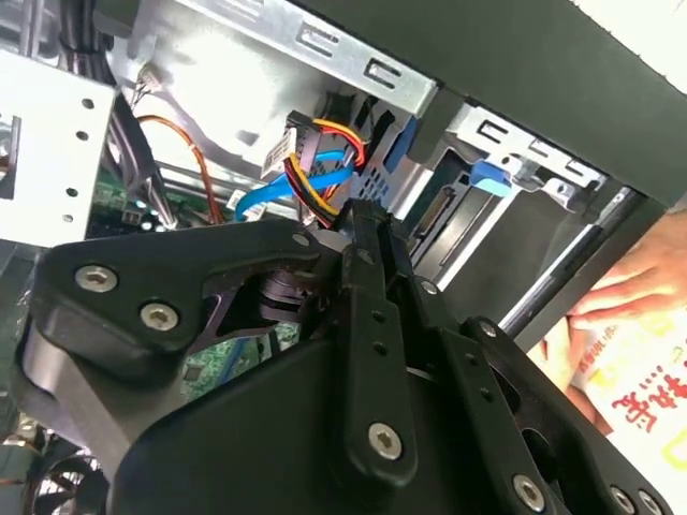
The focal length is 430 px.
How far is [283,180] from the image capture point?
0.700 feet

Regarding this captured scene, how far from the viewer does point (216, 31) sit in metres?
0.255

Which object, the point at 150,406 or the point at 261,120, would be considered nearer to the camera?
the point at 150,406

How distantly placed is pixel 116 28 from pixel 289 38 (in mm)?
43

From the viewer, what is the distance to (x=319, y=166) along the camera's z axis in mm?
250

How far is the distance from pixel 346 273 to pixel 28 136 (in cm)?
9.9

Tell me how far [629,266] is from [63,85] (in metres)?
0.475

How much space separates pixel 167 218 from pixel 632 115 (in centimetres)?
21.5

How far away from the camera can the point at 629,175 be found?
0.554ft

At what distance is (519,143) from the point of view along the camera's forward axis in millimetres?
153

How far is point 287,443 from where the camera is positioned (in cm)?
6.4

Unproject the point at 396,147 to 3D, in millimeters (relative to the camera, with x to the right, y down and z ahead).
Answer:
(27, -53, 207)

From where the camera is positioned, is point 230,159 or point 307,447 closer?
point 307,447

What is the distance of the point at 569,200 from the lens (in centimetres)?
18.9

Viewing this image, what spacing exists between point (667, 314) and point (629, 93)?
55.1 cm

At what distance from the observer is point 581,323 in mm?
445

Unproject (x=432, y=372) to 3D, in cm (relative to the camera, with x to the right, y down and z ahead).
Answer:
(2.0, 2.6, 9.5)

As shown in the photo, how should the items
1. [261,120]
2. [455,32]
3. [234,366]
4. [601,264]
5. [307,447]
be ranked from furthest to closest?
[234,366], [261,120], [601,264], [455,32], [307,447]

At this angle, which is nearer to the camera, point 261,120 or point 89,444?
point 89,444

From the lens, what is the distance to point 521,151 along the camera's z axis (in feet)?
0.510

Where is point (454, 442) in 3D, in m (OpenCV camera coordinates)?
(0.021, 0.034, 0.077)

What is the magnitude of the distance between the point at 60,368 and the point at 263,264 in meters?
0.044

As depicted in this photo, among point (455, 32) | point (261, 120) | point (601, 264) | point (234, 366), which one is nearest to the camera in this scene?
point (455, 32)
